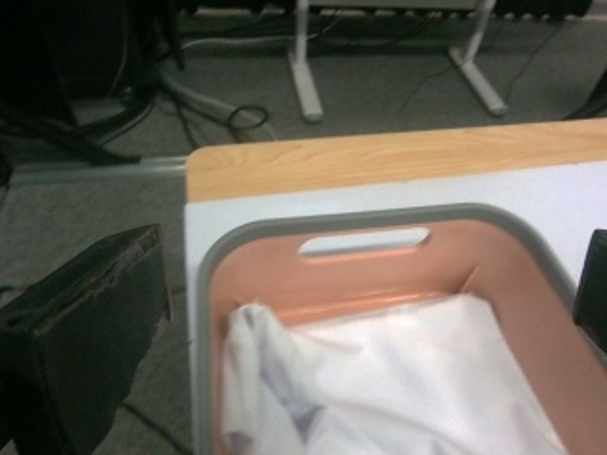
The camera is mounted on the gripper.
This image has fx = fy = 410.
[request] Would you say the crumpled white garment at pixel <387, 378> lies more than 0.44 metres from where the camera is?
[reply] no
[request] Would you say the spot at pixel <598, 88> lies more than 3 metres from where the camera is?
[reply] no
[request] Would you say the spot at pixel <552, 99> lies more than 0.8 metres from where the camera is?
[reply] yes
